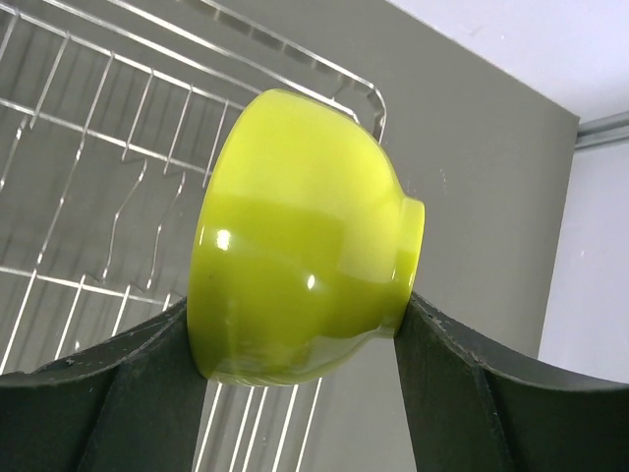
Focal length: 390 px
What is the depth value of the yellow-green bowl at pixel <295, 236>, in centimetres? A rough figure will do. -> approx. 10 cm
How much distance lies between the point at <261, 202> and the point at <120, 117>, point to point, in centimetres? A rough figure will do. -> approx. 27 cm
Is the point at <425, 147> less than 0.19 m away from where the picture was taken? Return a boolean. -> false
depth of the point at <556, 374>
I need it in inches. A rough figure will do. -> approx. 3 in
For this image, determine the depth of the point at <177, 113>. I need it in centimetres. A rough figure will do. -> approx. 32 cm
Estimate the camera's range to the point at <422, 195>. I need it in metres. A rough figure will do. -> approx. 0.42 m
